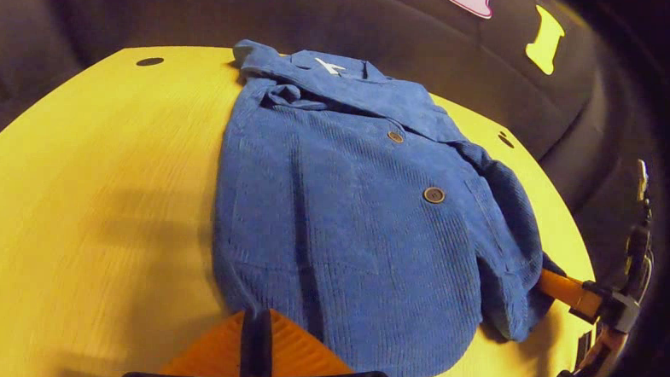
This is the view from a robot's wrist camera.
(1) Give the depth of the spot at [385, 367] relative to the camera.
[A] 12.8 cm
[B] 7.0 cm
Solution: [A]
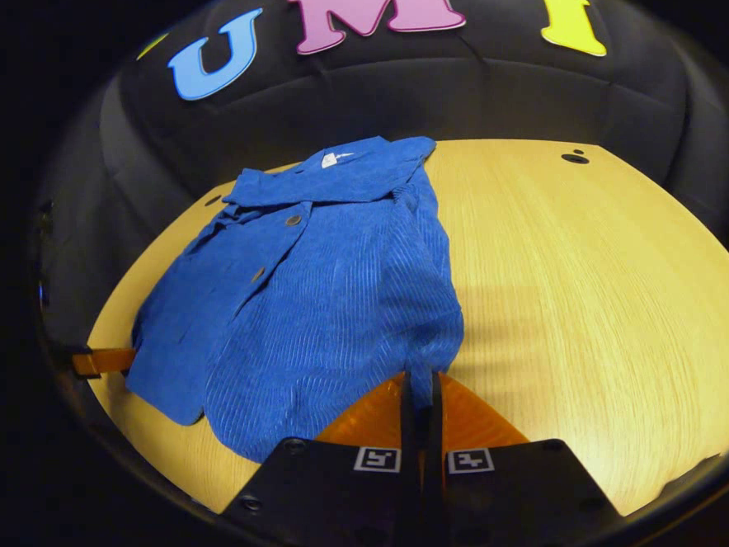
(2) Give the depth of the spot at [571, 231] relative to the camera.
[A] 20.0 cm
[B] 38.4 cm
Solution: [A]
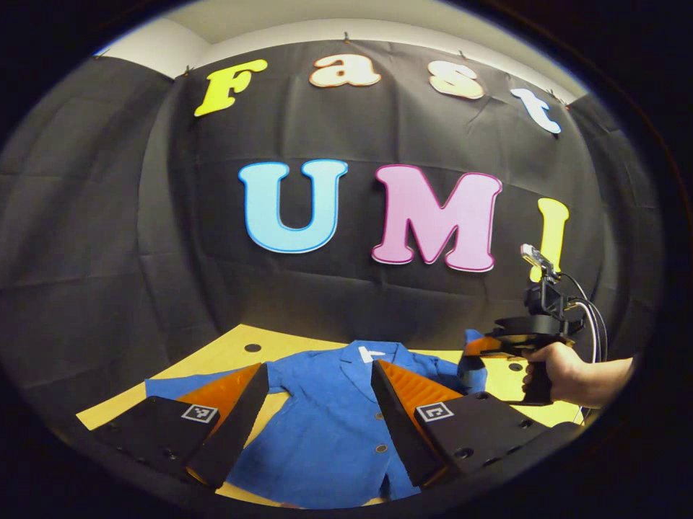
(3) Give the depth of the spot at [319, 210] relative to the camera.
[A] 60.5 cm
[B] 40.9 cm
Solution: [A]
